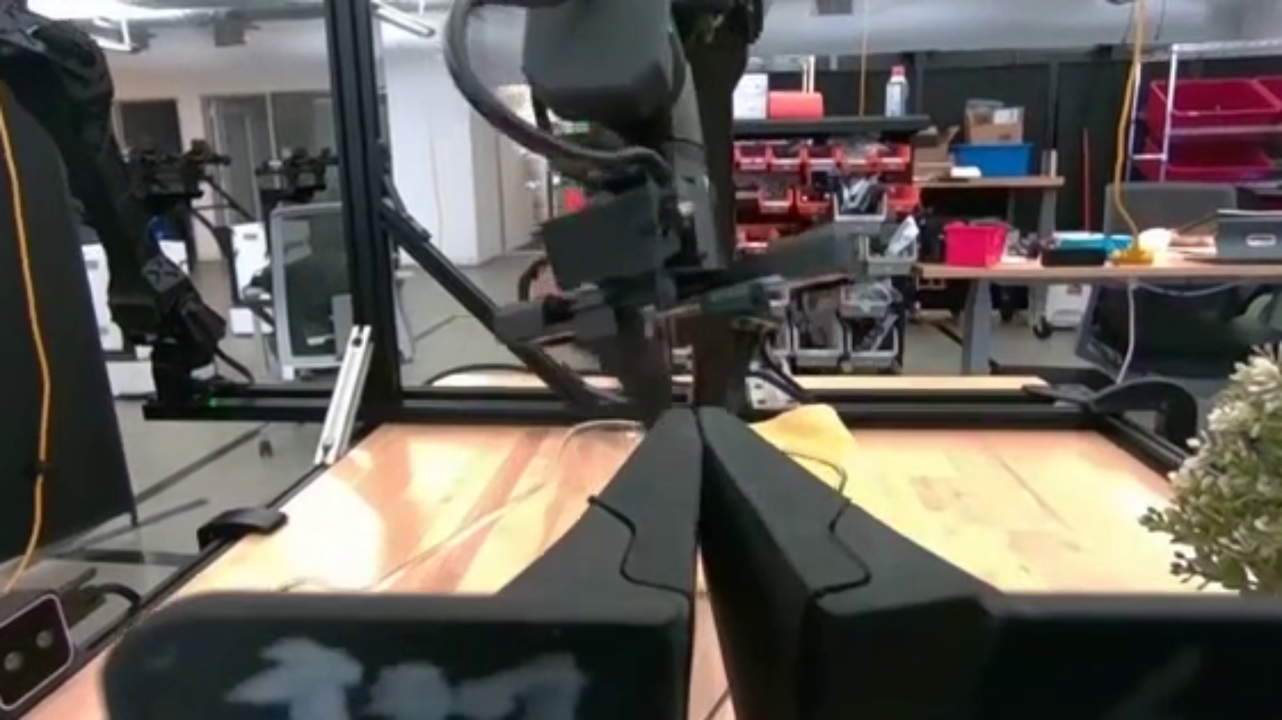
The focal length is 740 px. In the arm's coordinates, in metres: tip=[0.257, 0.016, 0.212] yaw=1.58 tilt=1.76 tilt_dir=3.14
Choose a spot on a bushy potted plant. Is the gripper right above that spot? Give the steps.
Bushy potted plant: at (1253, 517)
Going straight down, the gripper lands: below the image
Error right in the image: about 0.220 m
Error up in the image: about 0.148 m
Image right, in the arm's axes = (cos(yaw), sin(yaw)) = (cos(1.58), sin(1.58)) = (-0.009, 1.000)
Image up, in the arm's axes = (-sin(yaw), cos(yaw)) = (-1.000, -0.009)
Move = error right * image right + error up * image up = 0.220 * (-0.009, 1.000) + 0.148 * (-1.000, -0.009) = (-0.150, 0.219) m
New position = tip + move = (0.257, 0.016) + (-0.150, 0.219) = (0.107, 0.235) m
Length of the move = sqrt((-0.150)^2 + 0.219^2) = 0.265 m
Lined up (within 0.02 m)? 0.265 >= 0.02, so no
